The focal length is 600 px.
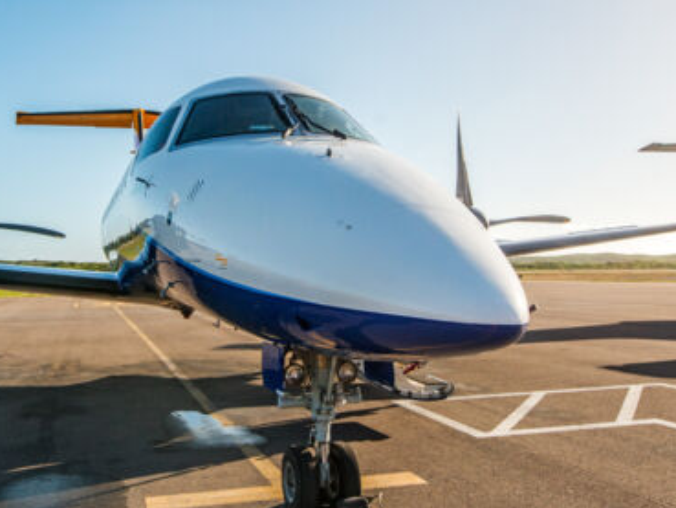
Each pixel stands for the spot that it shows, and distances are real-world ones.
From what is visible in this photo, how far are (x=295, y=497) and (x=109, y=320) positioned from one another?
763 inches

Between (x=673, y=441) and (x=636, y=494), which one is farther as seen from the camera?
(x=673, y=441)

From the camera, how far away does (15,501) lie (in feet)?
13.5

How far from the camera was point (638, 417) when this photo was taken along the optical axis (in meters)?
7.09

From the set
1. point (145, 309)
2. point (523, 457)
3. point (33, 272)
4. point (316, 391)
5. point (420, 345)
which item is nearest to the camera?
point (420, 345)

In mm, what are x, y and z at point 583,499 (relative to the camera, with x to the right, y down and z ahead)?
(1674, 1696, 4469)

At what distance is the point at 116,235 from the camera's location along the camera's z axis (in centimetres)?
645

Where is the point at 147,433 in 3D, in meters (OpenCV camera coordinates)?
(-2.00, 1.88, 6.13)

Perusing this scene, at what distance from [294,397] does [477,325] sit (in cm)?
195

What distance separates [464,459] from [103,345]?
34.8 ft

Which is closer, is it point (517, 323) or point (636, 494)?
point (517, 323)

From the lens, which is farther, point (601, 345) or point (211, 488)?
point (601, 345)

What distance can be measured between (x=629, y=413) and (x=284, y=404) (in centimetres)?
472

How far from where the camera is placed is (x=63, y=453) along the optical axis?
532 centimetres

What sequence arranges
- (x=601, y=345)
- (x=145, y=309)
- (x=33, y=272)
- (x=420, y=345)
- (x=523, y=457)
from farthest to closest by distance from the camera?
(x=145, y=309) > (x=601, y=345) > (x=33, y=272) > (x=523, y=457) > (x=420, y=345)

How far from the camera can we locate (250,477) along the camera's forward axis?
4.77 meters

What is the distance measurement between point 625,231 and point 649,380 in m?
3.46

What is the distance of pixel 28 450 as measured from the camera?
5.41m

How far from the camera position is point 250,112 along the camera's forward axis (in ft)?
15.1

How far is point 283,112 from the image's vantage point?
455 centimetres

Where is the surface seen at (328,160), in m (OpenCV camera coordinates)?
(-0.06, -0.57, 3.61)

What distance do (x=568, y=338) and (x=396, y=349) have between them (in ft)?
43.1

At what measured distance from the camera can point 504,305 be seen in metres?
2.88
